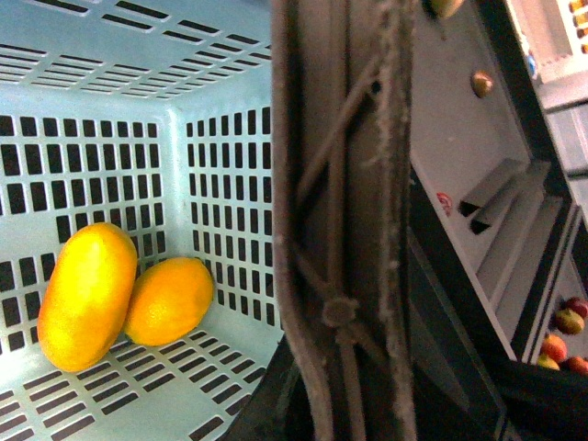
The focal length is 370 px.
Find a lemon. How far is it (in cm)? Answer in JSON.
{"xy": [172, 293], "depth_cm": 29.7}
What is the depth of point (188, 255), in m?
0.355
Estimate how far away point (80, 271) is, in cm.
25.3
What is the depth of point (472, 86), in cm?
104.4
